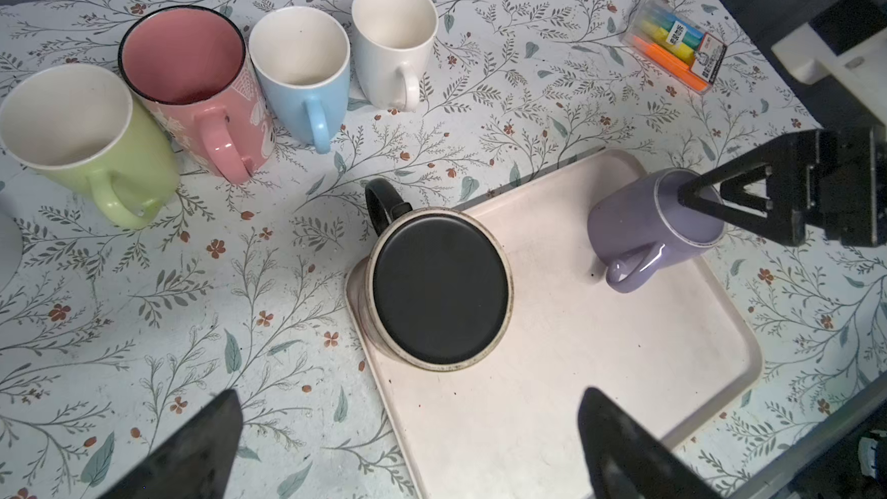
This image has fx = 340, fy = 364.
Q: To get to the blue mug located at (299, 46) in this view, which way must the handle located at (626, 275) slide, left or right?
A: left
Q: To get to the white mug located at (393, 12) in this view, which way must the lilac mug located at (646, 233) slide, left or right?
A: left
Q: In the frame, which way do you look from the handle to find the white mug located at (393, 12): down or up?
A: up
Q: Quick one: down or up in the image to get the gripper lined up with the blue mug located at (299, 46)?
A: up
